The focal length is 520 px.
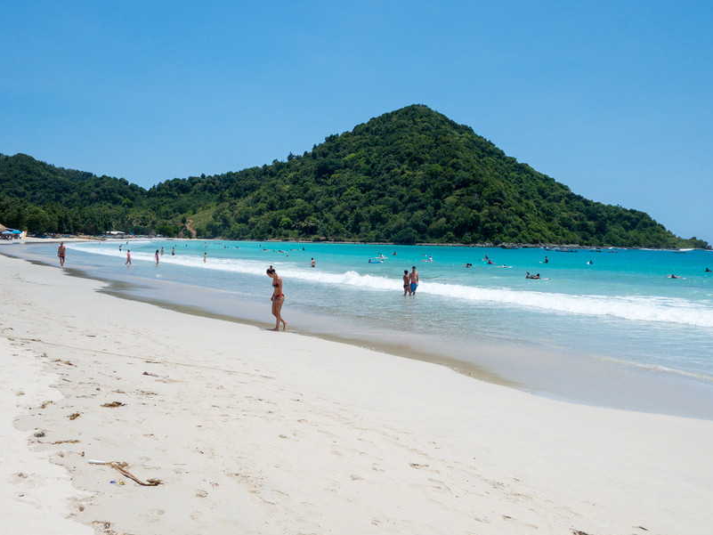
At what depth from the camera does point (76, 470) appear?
12.4 ft

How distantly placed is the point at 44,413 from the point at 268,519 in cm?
290

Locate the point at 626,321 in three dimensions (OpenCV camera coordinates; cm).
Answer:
(908, 184, 1811)

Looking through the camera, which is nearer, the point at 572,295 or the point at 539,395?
the point at 539,395

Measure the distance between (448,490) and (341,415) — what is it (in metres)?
2.23

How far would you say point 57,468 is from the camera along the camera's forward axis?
12.3 feet

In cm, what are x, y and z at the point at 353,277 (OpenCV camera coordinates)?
(-23, 66, 3454)

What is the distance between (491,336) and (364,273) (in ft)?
91.2

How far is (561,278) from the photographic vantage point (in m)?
41.4

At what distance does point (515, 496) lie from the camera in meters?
4.44

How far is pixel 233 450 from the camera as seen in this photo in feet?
15.1

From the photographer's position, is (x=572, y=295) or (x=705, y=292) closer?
(x=572, y=295)

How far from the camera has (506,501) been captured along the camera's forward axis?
4294mm

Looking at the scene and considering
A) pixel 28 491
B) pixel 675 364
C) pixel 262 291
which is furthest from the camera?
pixel 262 291

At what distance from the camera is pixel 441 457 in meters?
5.20

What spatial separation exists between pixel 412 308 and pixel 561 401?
39.6 ft

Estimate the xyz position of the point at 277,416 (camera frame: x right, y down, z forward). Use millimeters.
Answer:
(-923, 1719, 5917)

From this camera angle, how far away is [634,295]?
27362 mm

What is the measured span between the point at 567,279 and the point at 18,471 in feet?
132

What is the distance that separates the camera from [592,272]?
169 ft

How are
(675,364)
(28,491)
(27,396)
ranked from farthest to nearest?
(675,364) → (27,396) → (28,491)

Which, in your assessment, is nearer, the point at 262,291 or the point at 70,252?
the point at 262,291

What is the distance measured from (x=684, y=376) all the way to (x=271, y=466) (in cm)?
921
